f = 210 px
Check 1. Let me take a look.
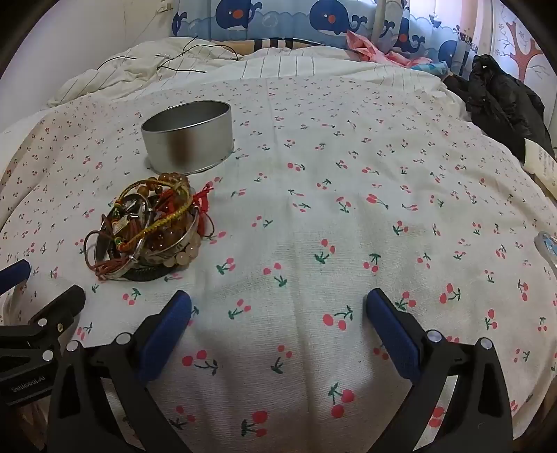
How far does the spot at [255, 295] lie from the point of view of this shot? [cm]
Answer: Roughly 10.3 cm
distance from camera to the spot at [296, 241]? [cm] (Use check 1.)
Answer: Roughly 12.1 cm
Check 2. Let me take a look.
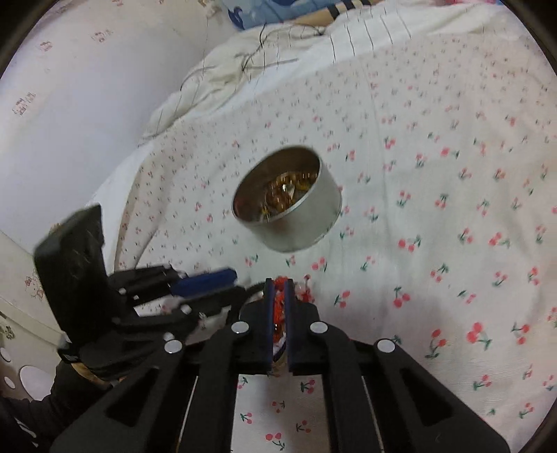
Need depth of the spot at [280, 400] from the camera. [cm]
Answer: Roughly 12.6 cm
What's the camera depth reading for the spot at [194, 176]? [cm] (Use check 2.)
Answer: Roughly 42.2 cm
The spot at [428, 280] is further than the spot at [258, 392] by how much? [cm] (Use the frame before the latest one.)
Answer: Roughly 3.4 cm
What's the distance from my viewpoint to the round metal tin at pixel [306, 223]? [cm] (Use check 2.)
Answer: Roughly 17.7 cm
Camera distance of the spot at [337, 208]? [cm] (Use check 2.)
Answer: Roughly 19.1 cm
